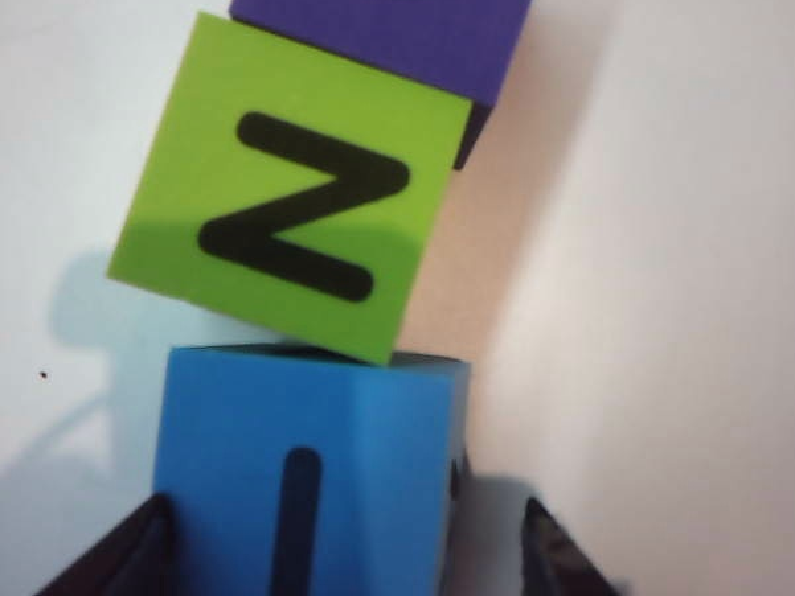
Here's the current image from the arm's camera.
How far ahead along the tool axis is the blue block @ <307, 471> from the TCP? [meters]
0.006 meters.

